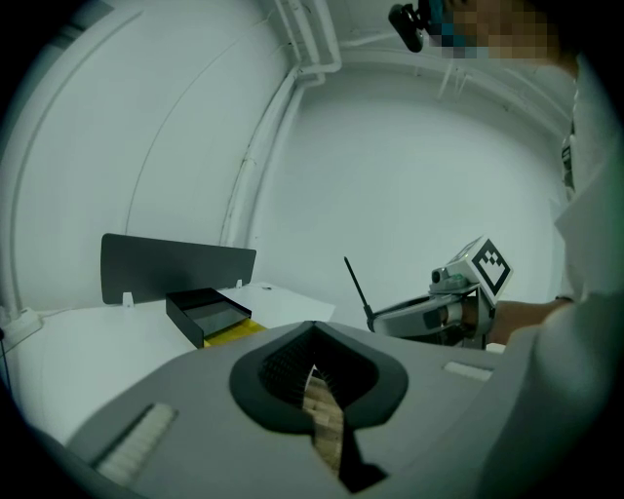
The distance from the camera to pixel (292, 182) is 113.4 centimeters.
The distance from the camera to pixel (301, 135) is 119.9 centimeters.
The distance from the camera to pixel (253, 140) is 79.5 centimeters.
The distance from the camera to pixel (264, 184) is 100.1 centimeters.
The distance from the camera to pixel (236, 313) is 46.5 centimeters.
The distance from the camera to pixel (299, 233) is 109.6 centimeters.
